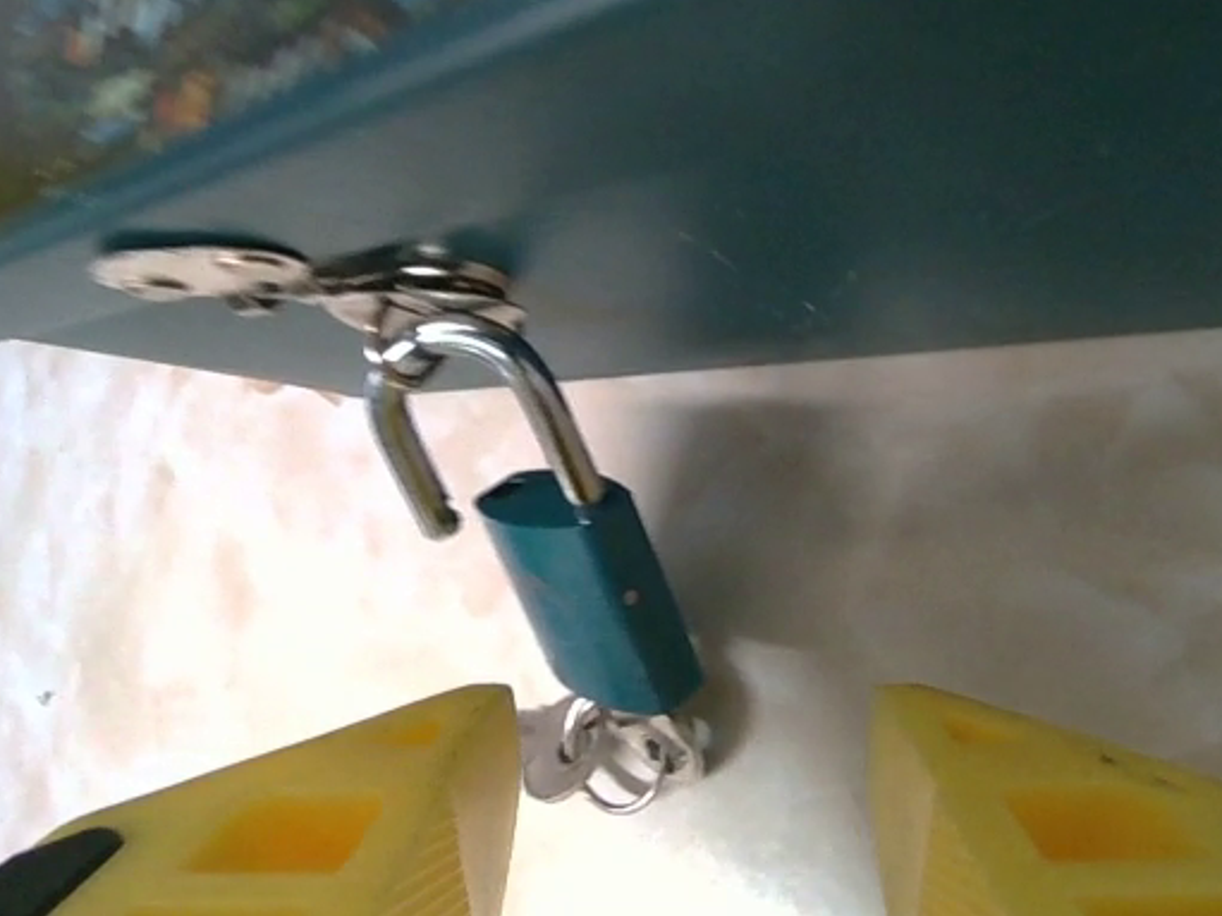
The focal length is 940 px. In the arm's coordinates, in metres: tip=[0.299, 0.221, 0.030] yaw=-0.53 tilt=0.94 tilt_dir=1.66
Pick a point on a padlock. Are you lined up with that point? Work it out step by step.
Padlock: at (596, 594)
Where the gripper would land, going straight down: (796, 718)
Error right in the image ≈ -0.010 m
Error up in the image ≈ 0.013 m
Image right, in the arm's axes = (cos(yaw), sin(yaw)) = (cos(-0.53), sin(-0.53)) = (0.863, -0.506)
Image up, in the arm's axes = (-sin(yaw), cos(yaw)) = (0.506, 0.863)
Move = error right × image right + error up × image up = -0.010 × (0.863, -0.506) + 0.013 × (0.506, 0.863) = (-0.002, 0.016) m
Target = tip + move = (0.299, 0.221) + (-0.002, 0.016) = (0.297, 0.237) m
Length of the move = √((-0.002)² + 0.016²) = 0.016 m
Lined up (within 0.02 m)? 0.016 < 0.02, so yes
